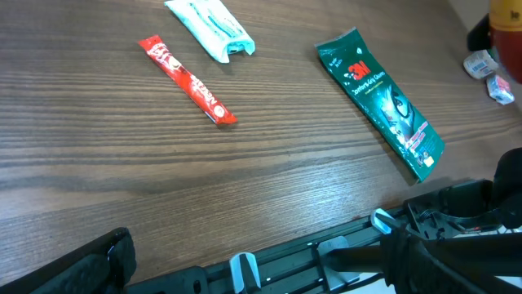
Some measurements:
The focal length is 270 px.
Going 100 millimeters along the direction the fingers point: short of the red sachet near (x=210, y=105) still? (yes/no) Yes.
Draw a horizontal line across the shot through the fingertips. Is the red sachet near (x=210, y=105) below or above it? Above.
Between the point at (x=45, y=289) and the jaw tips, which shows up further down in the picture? The point at (x=45, y=289).
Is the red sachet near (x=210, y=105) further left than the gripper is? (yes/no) Yes.
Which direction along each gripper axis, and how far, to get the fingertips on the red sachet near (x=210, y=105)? 63 millimeters left, 26 millimeters down, 247 millimeters forward.
